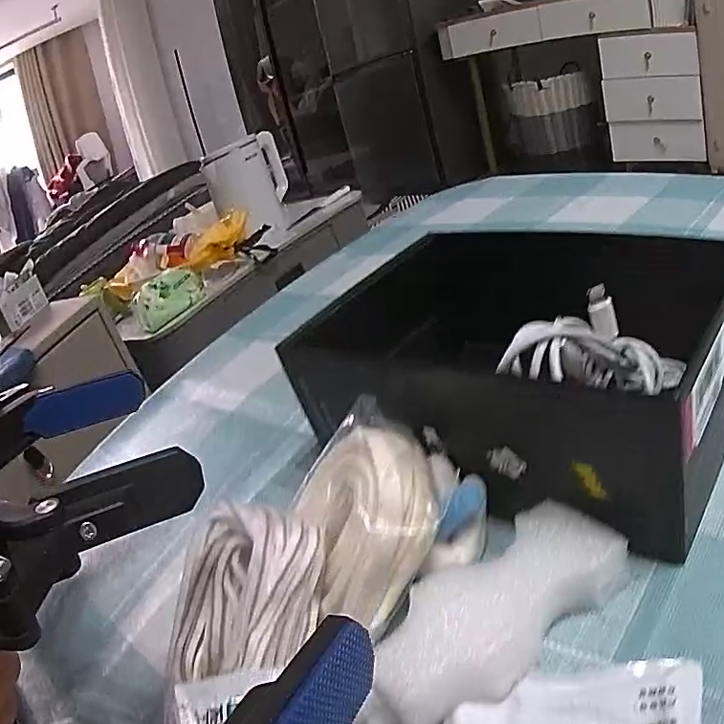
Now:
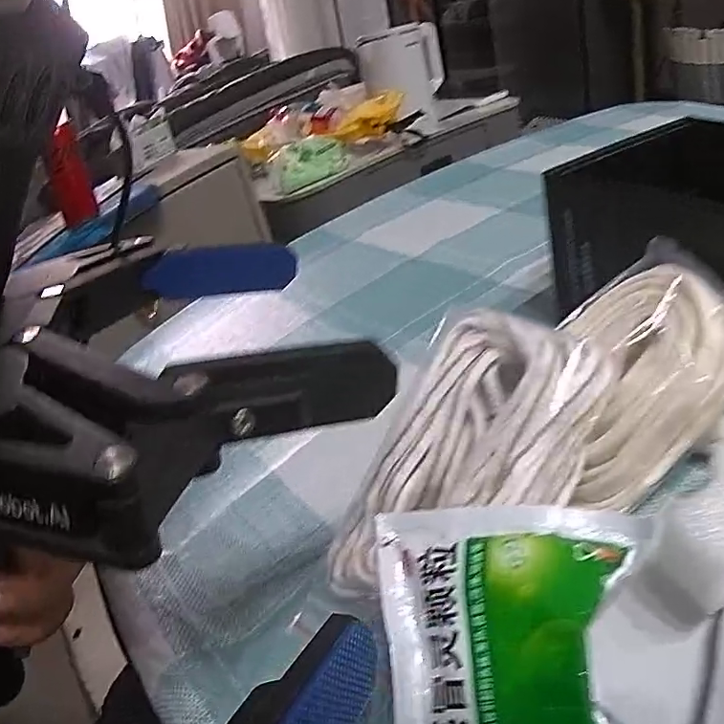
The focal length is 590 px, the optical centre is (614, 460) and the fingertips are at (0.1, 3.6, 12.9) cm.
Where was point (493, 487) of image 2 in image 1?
[243, 656]
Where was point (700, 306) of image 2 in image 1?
[376, 470]
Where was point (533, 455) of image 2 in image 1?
[262, 627]
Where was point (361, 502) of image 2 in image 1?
[170, 669]
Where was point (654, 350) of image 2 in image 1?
[353, 512]
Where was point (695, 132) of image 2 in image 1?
[431, 252]
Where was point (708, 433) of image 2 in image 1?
[423, 569]
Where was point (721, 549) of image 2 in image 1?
[402, 690]
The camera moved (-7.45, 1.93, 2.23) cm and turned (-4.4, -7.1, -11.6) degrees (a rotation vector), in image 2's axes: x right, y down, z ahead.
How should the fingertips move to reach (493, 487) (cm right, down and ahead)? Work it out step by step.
In image 1: (243, 656)
Lens distortion: too large to triangulate
Depth ≈ 14.3 cm
Right of the camera = (x - centre x) * depth / focal length = (493 - 614) * 14.3 / 590 = -2.9 cm
Down from the camera = (y - centre y) * depth / focal length = (487 - 460) * 14.3 / 590 = 0.7 cm
From the fingertips = (right, down, depth) - fingertips = (-2.9, 0.7, 14.3) - (0.1, 3.6, 12.9) = (-3.0, -2.9, 1.4) cm
Would the fingertips close on that exact spot? no
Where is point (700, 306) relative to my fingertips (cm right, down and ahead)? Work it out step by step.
In image 1: (376, 470)
Lens distortion: small
With the camera's turn undone = (376, 470) rotated by (4.4, 7.1, 11.6) degrees = (463, 386)
Disparity in x = 463 - 700 = -237 px
Pixels from centre = 463 - 614 = -151 px
Depth = (focal length * move right - pixels from centre * move ahead) / disparity = (590 * (-7.45) - (-151) * 2.23) / (-237) = (-4395.5 - (-336.73)) / (-237) = -4058.77 / (-237) = 17.1 cm
Right of the camera ≈ 2.6 cm
Down from the camera ≈ -4.6 cm
From the fingertips = (right, down, depth) - fingertips = (2.6, -4.6, 17.1) - (0.1, 3.6, 12.9) = (2.5, -8.2, 4.2) cm
Would the fingertips close on that exact spot? no
